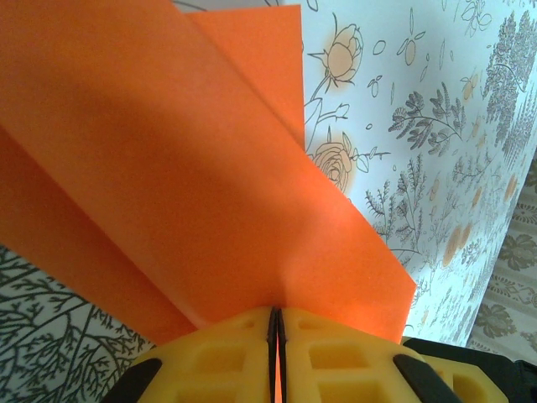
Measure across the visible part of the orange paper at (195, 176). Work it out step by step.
True span ≈ 5.5 cm
Edges: (117, 249), (281, 97)
Apparent span = √((281 - 117)² + (249 - 97)²) = 224 px
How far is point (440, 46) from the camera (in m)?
0.150
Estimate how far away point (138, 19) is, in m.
0.059
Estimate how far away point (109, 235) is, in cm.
6.7
